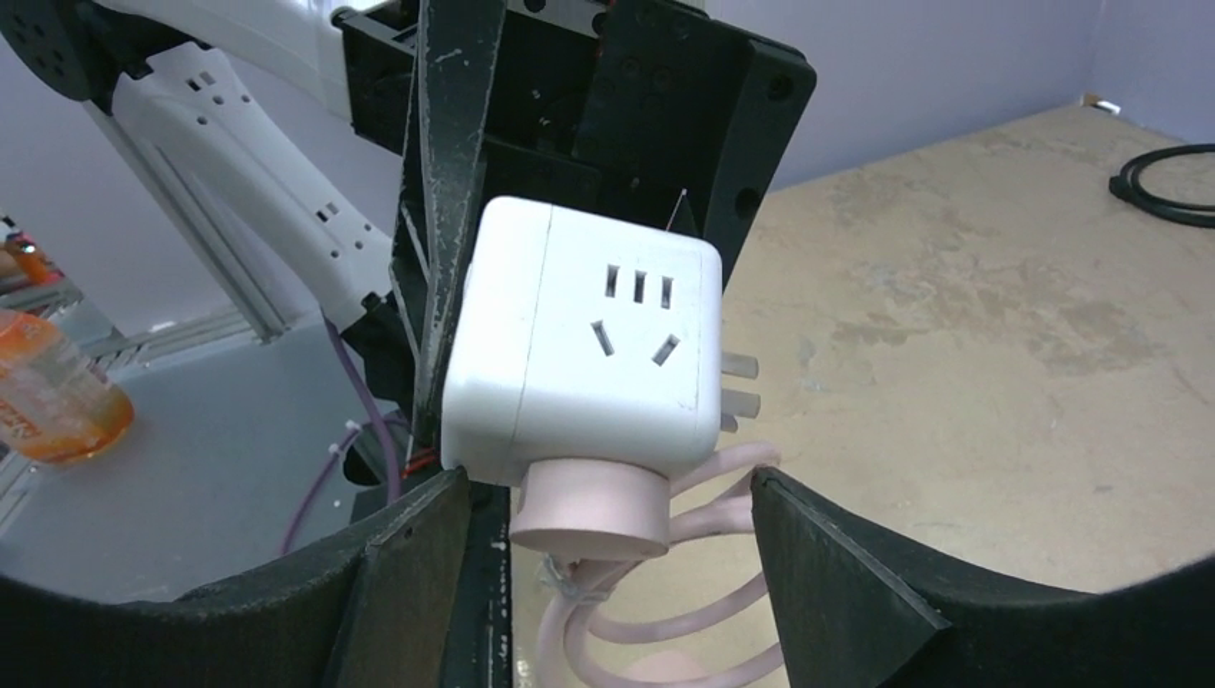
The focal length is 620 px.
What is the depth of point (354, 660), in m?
0.083
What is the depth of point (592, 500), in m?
0.127
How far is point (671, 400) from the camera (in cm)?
12.7
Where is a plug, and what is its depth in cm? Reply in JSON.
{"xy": [583, 369], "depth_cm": 12.5}
